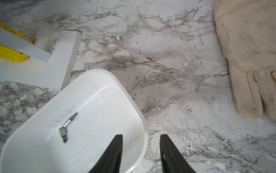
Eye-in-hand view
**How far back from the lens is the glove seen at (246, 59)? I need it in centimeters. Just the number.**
19.1

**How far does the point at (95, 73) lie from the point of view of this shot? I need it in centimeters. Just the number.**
17.5

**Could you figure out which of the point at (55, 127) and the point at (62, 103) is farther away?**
point at (55, 127)

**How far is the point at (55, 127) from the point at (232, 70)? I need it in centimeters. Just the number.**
40.0

